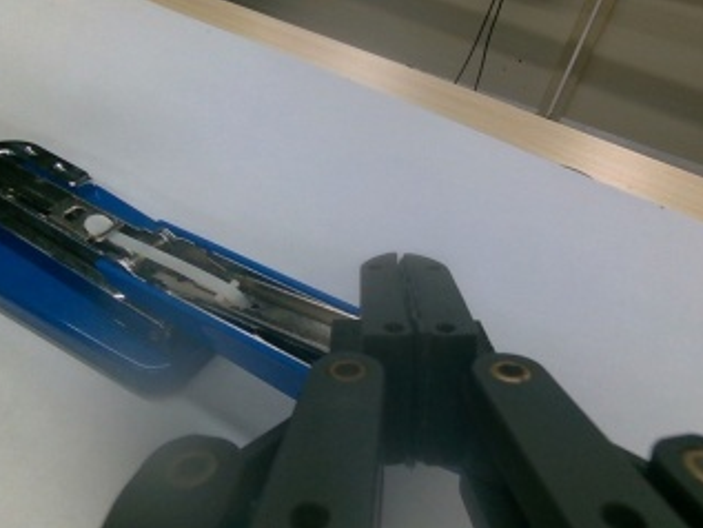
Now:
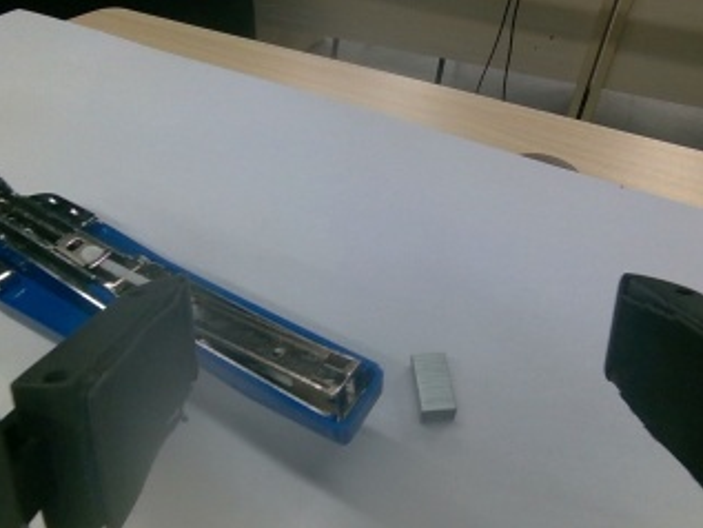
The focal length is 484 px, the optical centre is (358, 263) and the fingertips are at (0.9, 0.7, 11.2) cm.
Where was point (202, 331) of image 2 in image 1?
[260, 323]
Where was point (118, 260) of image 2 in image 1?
[132, 234]
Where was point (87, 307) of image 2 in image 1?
[86, 287]
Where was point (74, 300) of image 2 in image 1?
[65, 277]
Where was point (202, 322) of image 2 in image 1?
[255, 312]
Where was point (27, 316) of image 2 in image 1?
out of view
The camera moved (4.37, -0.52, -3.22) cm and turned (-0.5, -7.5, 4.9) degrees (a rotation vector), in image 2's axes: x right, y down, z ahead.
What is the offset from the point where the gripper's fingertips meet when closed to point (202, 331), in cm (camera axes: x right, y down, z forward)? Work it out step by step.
In image 1: (260, 323)
Lens distortion: small
With the camera's turn undone = (260, 323) rotated by (0.5, 7.5, -4.9) degrees = (330, 323)
Parallax in x = 330 - 202 = 128 px
Pixels from centre = 330 - 358 = -28 px
Depth = (focal length * move right - pixels from centre * move ahead) / parallax = (484 * 4.37 - (-28) * (-3.22)) / 128 = (2115.08 - 90.16) / 128 = 2024.92 / 128 = 15.8 cm
Right of the camera = (x - centre x) * depth / focal length = (202 - 358) * 15.8 / 484 = -5.1 cm
Down from the camera = (y - centre y) * depth / focal length = (331 - 263) * 15.8 / 484 = 2.2 cm
From the fingertips = (right, down, depth) - fingertips = (-5.1, 2.2, 15.8) - (0.9, 0.7, 11.2) = (-6.0, 1.5, 4.6) cm
If I closed now, would that point be between the fingertips? no
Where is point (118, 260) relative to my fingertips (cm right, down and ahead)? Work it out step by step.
In image 1: (132, 234)
Lens distortion: small
With the camera's turn undone = (132, 234) rotated by (0.5, 7.5, -4.9) degrees = (203, 247)
Parallax in x = 203 - 118 = 85 px
Pixels from centre = 203 - 358 = -155 px
Depth = (focal length * move right - pixels from centre * move ahead) / parallax = (484 * 4.37 - (-155) * (-3.22)) / 85 = (2115.08 - 499.1) / 85 = 1615.98 / 85 = 19.0 cm
Right of the camera = (x - centre x) * depth / focal length = (118 - 358) * 19.0 / 484 = -9.4 cm
Down from the camera = (y - centre y) * depth / focal length = (260 - 263) * 19.0 / 484 = -0.1 cm
From the fingertips = (right, down, depth) - fingertips = (-9.4, -0.1, 19.0) - (0.9, 0.7, 11.2) = (-10.3, -0.8, 7.8) cm
If I closed now, would that point be between the fingertips? no
